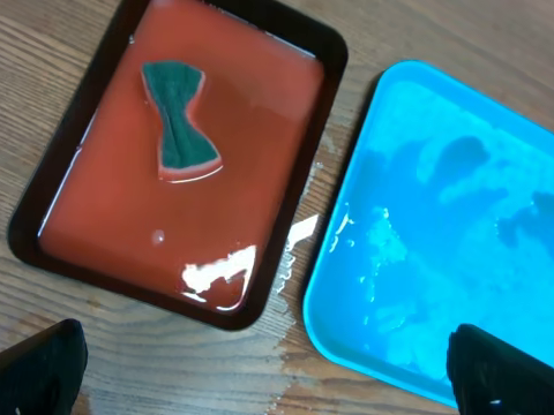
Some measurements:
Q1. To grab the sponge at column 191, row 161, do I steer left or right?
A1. left

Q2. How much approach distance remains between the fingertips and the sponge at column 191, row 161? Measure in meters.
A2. around 0.207 m

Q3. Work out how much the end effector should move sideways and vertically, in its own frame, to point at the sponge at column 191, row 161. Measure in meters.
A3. 0.060 m to the left; 0.023 m down

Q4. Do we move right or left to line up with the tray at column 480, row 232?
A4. right

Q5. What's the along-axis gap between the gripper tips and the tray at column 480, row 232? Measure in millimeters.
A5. around 260 mm

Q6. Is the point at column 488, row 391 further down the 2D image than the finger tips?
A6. yes

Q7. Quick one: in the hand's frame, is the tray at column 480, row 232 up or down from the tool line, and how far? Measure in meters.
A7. 0.116 m down

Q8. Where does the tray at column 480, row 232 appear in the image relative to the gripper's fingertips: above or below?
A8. above

